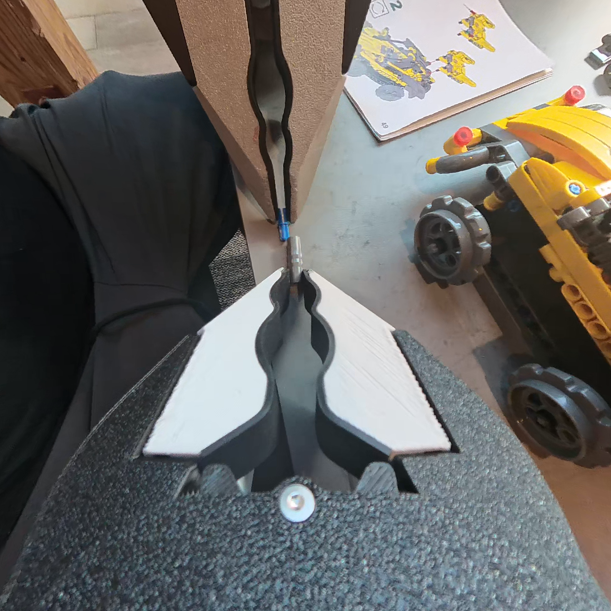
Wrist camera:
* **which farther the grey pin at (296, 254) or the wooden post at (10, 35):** the wooden post
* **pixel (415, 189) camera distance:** 17.1 cm
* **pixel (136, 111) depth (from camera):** 30.1 cm
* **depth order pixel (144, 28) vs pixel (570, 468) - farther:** pixel (144, 28)
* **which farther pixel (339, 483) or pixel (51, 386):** pixel (51, 386)
